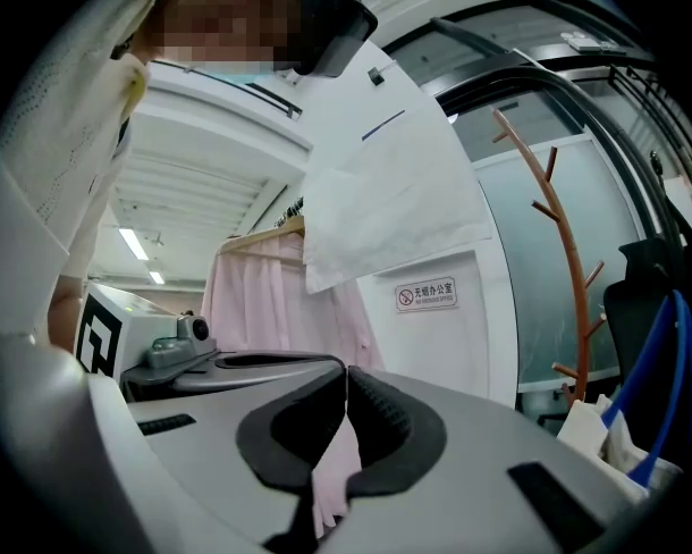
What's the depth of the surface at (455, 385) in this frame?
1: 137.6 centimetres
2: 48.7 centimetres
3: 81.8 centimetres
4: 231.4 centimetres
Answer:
2: 48.7 centimetres
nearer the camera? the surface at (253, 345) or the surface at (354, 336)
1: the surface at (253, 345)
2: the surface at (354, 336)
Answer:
1: the surface at (253, 345)
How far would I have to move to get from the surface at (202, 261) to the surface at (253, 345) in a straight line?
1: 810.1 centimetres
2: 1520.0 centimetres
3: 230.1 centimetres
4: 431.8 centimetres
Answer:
4: 431.8 centimetres
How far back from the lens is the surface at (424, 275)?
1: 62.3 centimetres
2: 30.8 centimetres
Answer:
1: 62.3 centimetres
